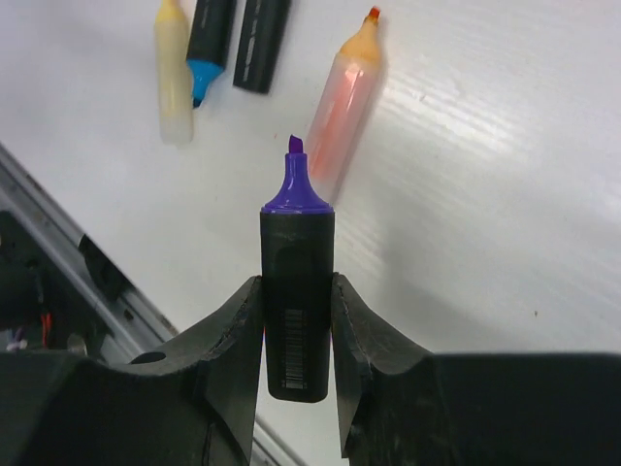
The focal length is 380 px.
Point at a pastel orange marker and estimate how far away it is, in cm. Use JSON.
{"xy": [352, 78], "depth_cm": 19.0}
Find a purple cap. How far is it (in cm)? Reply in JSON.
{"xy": [296, 198], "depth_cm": 13.4}
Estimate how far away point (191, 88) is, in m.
0.255
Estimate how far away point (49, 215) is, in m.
0.369
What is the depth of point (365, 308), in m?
0.107
